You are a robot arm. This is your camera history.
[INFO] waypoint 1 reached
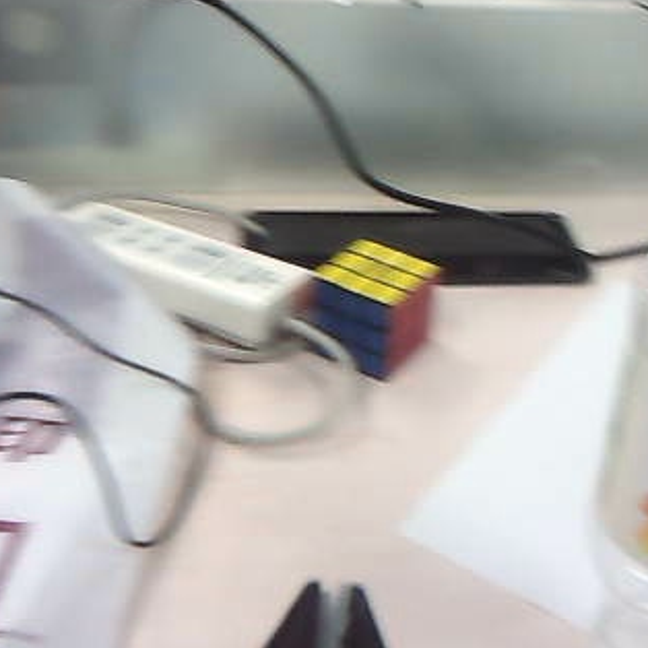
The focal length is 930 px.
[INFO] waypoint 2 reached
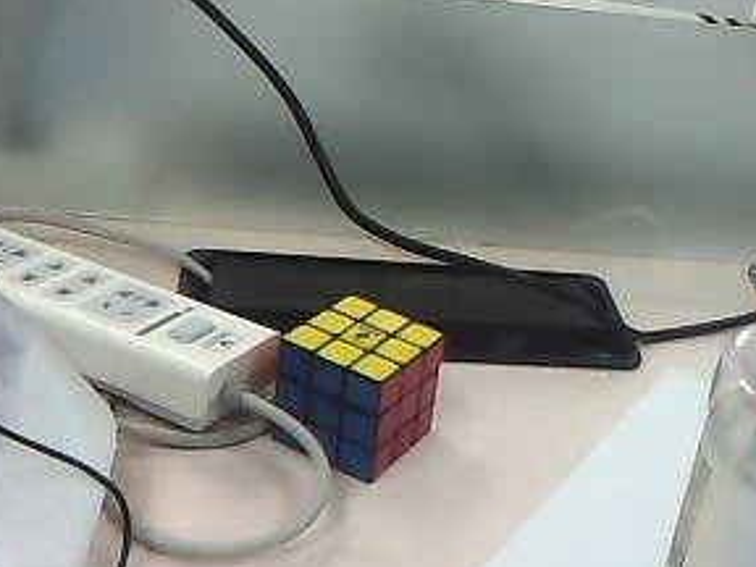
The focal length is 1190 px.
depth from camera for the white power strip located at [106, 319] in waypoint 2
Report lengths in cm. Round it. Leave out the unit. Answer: 56
